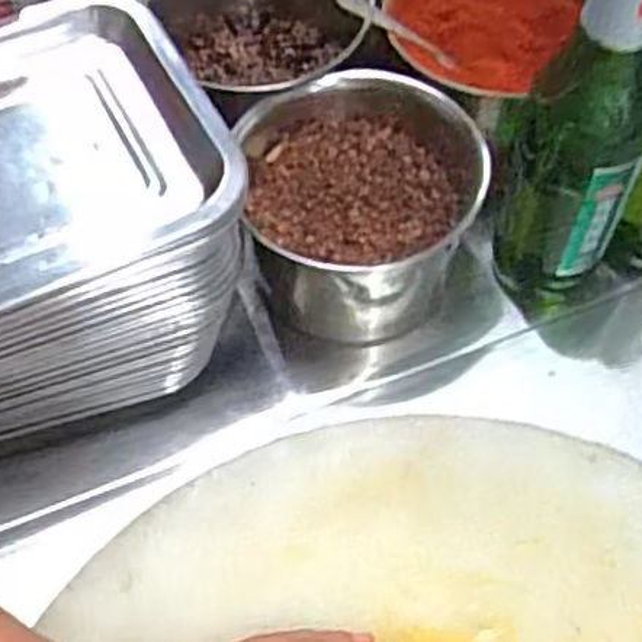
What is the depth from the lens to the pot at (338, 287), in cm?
57.7
